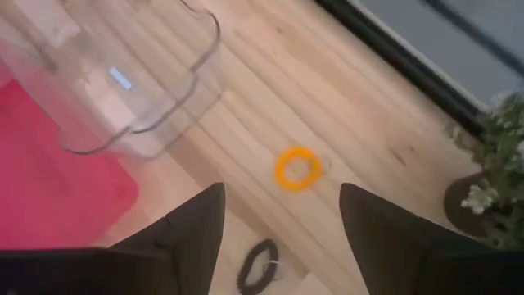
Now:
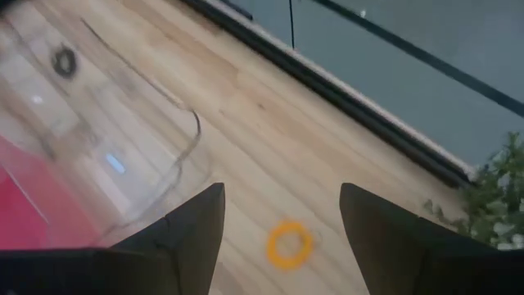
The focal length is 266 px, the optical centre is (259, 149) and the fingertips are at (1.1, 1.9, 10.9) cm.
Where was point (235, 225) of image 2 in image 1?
[242, 148]
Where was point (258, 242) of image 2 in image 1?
[266, 165]
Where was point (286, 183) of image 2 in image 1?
[299, 110]
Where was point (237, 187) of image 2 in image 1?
[247, 109]
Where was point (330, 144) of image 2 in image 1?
[347, 75]
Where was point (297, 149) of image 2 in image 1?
[312, 77]
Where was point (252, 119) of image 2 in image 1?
[268, 42]
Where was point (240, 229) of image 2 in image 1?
[248, 151]
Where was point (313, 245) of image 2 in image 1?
[321, 171]
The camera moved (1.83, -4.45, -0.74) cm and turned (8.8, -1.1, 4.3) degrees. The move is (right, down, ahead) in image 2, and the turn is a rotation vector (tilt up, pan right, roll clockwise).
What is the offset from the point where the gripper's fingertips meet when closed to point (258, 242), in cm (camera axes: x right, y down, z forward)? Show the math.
In image 1: (266, 165)
Lens distortion: small
Without the rotation = (266, 165) rotated by (-8.8, 1.1, -4.3) degrees = (274, 206)
Shift in y = 206 - 242 = -36 px
Pixels from centre = 206 - 149 = 57 px
Depth = (focal length * move down - pixels from centre * move ahead) / shift = (266 * (-4.45) - 57 * (-0.74)) / (-36) = (-1183.7 - (-42.18)) / (-36) = -1141.52 / (-36) = 31.7 cm
Right of the camera = (x - centre x) * depth / focal length = (258 - 259) * 31.7 / 266 = -0.1 cm
Down from the camera = (y - centre y) * depth / focal length = (242 - 149) * 31.7 / 266 = 11.1 cm
Offset = (right, down, depth) - fingertips = (-0.1, 11.1, 31.7) - (1.1, 1.9, 10.9) = (-1.2, 9.2, 20.8) cm
Between the fingers? no
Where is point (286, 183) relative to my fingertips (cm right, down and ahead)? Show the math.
In image 1: (299, 110)
Lens distortion: small
Without the rotation = (299, 110) rotated by (-8.8, 1.1, -4.3) degrees = (302, 148)
Shift in y = 148 - 183 = -35 px
Pixels from centre = 148 - 149 = -1 px
Depth = (focal length * move down - pixels from centre * move ahead) / shift = (266 * (-4.45) - (-1) * (-0.74)) / (-35) = (-1183.7 - 0.74) / (-35) = -1184.44 / (-35) = 33.8 cm
Right of the camera = (x - centre x) * depth / focal length = (286 - 259) * 33.8 / 266 = 3.4 cm
Down from the camera = (y - centre y) * depth / focal length = (183 - 149) * 33.8 / 266 = 4.3 cm
Offset = (right, down, depth) - fingertips = (3.4, 4.3, 33.8) - (1.1, 1.9, 10.9) = (2.3, 2.4, 22.9) cm
Between the fingers? no
